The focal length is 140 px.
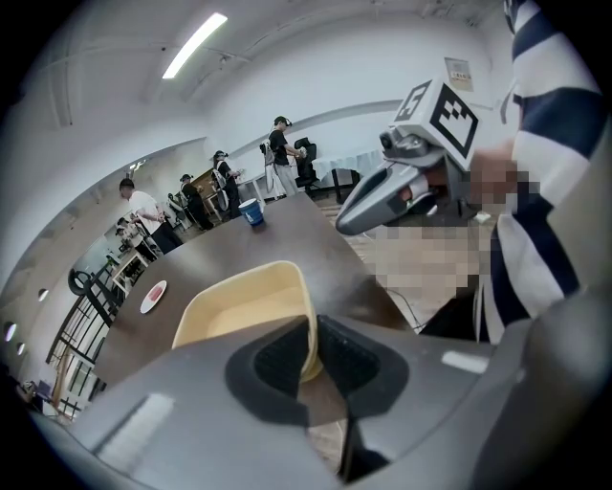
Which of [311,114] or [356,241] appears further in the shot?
[311,114]

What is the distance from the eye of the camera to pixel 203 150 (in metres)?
2.988

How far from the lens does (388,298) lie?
0.668ft

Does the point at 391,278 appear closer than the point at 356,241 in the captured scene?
Yes

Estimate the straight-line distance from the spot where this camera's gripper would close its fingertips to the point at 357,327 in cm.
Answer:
3.6

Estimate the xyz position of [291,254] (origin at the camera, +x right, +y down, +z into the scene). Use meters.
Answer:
(-0.045, 0.025, 0.366)

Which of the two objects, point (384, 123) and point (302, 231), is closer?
point (302, 231)

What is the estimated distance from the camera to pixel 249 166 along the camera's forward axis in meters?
3.119

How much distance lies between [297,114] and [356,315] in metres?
3.197

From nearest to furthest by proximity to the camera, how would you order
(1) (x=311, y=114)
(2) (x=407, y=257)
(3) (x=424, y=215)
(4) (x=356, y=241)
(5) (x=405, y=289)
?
(3) (x=424, y=215)
(5) (x=405, y=289)
(2) (x=407, y=257)
(4) (x=356, y=241)
(1) (x=311, y=114)

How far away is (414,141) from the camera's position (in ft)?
0.334

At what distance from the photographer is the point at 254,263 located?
0.380 meters

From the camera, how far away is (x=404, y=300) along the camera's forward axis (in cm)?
96.0

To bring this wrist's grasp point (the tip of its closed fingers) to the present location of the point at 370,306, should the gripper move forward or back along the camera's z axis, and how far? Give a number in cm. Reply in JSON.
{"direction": "forward", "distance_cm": 9.3}

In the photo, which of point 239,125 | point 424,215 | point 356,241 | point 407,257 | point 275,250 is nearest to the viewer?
point 424,215

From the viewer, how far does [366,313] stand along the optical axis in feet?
0.646

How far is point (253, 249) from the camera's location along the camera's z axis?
1.440ft

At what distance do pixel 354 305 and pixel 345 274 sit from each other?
0.222ft

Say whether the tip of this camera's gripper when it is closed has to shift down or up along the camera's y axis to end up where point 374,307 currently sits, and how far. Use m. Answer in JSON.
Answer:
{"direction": "down", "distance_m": 0.044}

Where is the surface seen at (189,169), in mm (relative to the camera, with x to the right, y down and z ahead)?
(-3644, -2286, 3372)

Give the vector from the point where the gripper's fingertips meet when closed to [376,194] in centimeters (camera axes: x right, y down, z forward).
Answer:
(5.9, -10.3, 2.1)

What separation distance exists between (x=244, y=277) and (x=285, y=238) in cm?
28.0

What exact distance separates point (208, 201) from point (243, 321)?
490.1cm

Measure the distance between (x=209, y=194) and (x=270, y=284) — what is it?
196.22 inches

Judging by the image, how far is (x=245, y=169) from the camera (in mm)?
3207

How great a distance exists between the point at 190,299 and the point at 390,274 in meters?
1.366

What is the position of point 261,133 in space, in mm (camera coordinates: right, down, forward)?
(-1000, -2350, 2524)
